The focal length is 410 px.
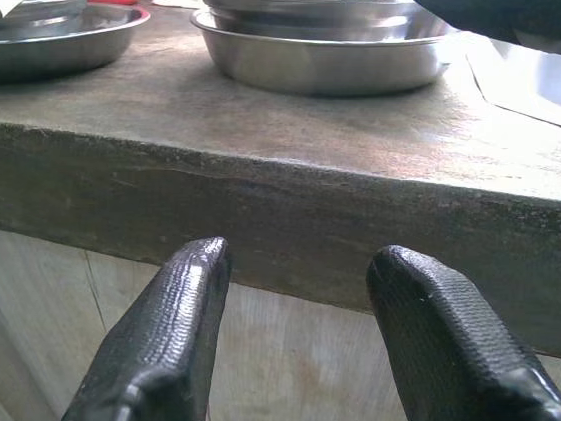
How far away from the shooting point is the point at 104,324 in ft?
1.07

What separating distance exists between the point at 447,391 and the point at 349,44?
17.8cm

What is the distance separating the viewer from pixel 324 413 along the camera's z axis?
0.31 metres

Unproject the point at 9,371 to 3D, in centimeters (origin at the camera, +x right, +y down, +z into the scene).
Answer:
(-29.8, 17.7, 43.8)

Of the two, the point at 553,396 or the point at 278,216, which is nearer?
the point at 553,396

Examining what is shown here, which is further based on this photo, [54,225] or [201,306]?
[54,225]

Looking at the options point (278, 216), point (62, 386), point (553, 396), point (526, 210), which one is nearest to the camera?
point (553, 396)

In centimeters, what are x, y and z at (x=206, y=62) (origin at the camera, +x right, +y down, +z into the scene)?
(-5.5, -11.0, 30.5)

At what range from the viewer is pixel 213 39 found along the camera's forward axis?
9.64 inches

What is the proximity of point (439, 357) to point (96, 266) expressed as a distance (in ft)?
0.87

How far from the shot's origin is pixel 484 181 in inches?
6.26

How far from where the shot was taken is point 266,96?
0.24m

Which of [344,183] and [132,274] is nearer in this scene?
[344,183]

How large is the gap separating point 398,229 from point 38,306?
321 millimetres

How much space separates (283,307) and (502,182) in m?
0.14

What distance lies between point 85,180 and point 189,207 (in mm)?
59

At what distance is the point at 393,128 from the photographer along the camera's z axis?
0.20 metres

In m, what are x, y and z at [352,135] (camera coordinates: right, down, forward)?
(0.034, -0.035, 0.194)

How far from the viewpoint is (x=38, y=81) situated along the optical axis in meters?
0.26

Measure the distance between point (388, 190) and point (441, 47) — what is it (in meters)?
0.11

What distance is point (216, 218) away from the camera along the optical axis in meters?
0.19

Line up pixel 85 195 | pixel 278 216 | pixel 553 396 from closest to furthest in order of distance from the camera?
pixel 553 396, pixel 278 216, pixel 85 195

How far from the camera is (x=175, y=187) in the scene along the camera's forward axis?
19.1 cm
